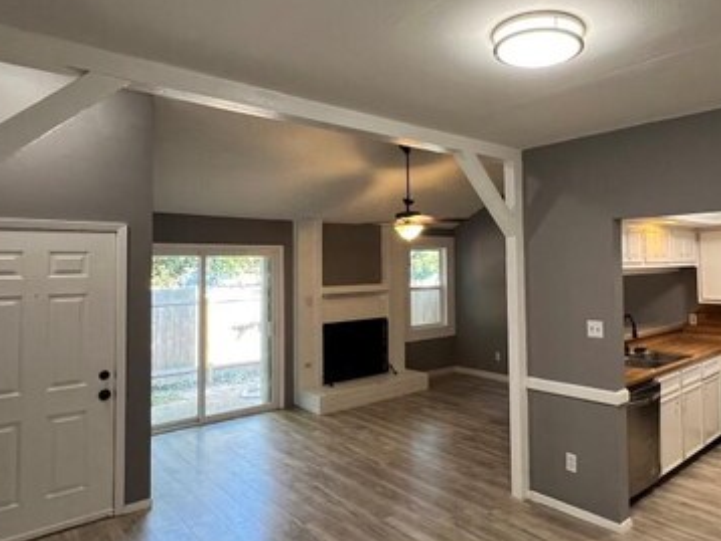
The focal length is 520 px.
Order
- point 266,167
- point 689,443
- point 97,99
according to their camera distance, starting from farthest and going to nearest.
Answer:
1. point 266,167
2. point 689,443
3. point 97,99

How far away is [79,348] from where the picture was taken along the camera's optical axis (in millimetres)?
3884

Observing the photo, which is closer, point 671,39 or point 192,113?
point 671,39

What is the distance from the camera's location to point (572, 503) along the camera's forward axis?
3383mm

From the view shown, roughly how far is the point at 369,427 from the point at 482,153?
3415 mm

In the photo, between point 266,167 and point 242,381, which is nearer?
point 266,167

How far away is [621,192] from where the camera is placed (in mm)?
2980

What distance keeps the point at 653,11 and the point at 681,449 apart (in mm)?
3664

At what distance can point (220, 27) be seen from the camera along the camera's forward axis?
1881 millimetres

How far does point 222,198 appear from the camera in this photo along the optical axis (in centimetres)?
572

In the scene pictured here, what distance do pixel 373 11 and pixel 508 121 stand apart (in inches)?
59.2

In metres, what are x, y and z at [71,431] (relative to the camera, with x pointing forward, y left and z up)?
(3.87, 1.82, -1.03)

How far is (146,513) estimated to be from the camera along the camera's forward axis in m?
4.01

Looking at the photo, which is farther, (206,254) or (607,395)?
(206,254)

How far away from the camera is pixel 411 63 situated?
2095 millimetres

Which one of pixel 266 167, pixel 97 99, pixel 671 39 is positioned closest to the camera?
pixel 671 39

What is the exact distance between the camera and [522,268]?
3666 mm

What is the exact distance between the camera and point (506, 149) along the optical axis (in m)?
3.55

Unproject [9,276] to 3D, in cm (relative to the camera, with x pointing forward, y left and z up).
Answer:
(365, 210, -1)

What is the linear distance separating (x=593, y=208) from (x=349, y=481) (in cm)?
285

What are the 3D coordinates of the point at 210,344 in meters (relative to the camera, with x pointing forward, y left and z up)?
(6.25, 1.58, -0.80)

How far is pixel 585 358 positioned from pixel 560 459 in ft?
2.45

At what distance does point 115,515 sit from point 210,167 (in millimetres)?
2842
